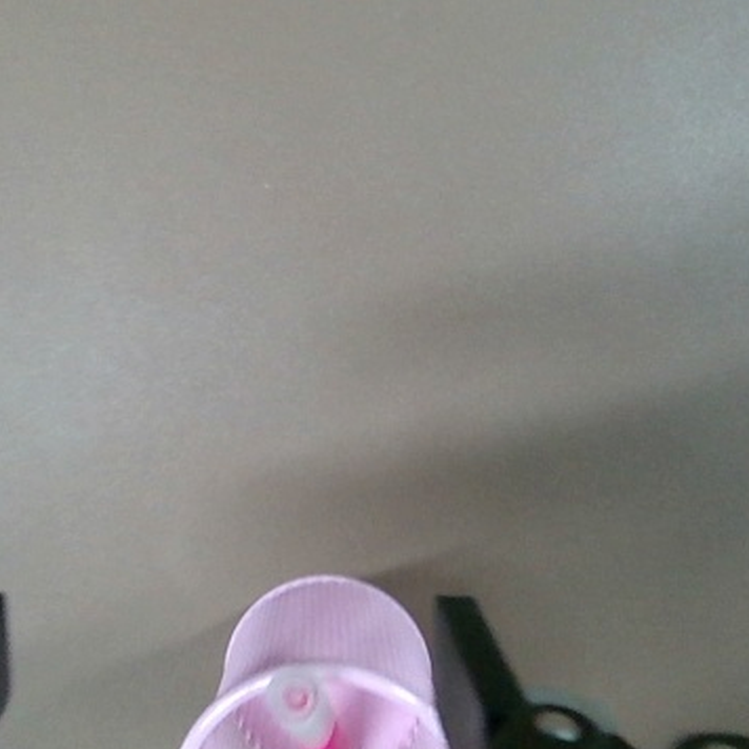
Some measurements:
Depth-wise, along the approach, the pink marker at (x=314, y=729) lies in front of the fingers by 13 cm.
The lateral and vertical move bringing the gripper in line with the pink marker at (x=314, y=729) is 3 cm to the right and 9 cm down.
